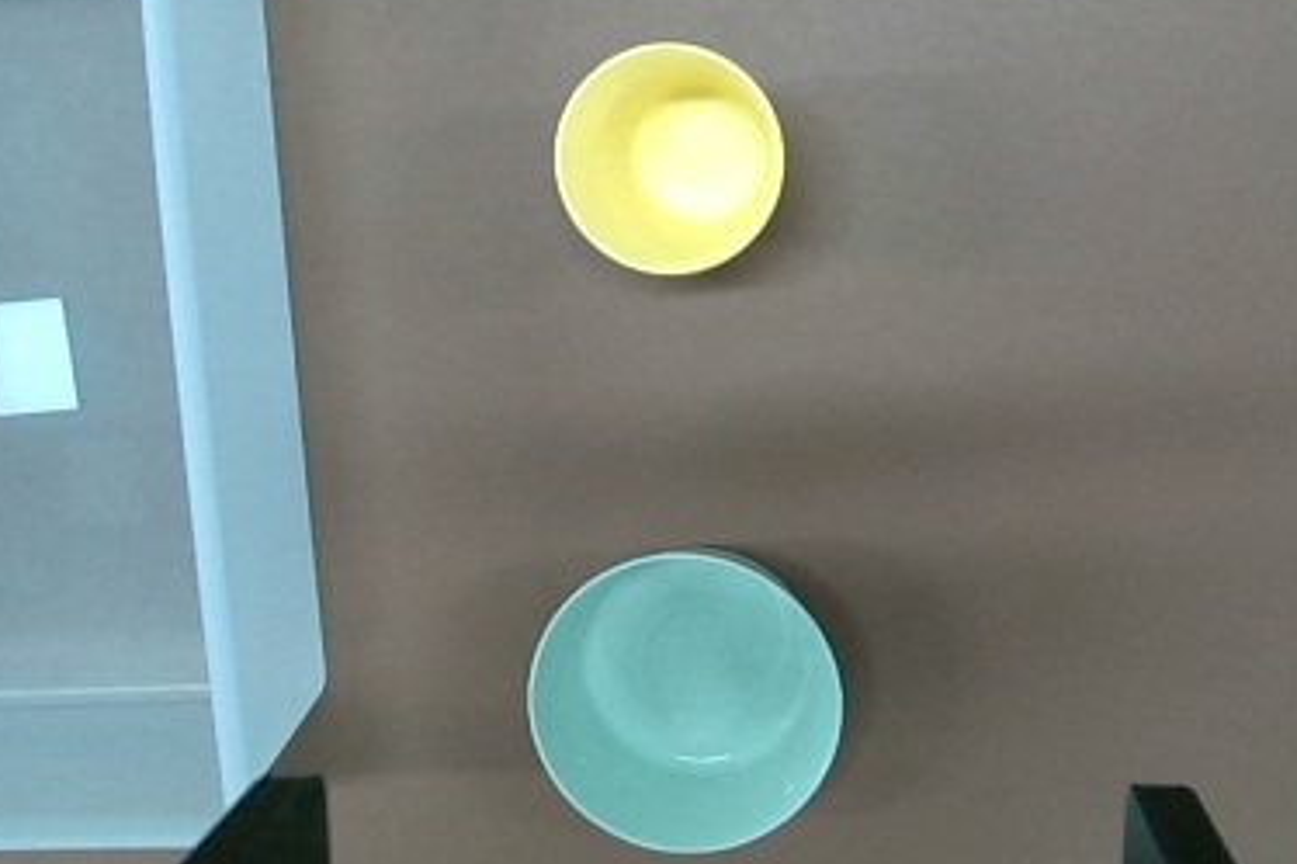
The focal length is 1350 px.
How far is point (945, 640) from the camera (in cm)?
55.1
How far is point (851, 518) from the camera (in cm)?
54.5
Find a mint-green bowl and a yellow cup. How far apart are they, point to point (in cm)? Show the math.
Mint-green bowl: pixel (688, 706), depth ≈ 56.1 cm
Yellow cup: pixel (664, 140), depth ≈ 52.3 cm
Difference across the image ≈ 23.1 cm
Depth difference = 56.1 - 52.3 = 3.8 cm
Total distance = √(difference across the image² + depth difference²) = √(23.1² + 3.8²) = 23.4 cm
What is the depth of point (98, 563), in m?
0.553
